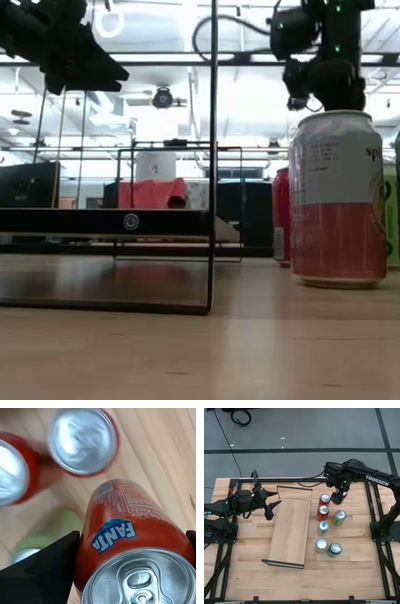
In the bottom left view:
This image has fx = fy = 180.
[INFO] lens-to-orange can located at [133, 555] distance: 0.07 m
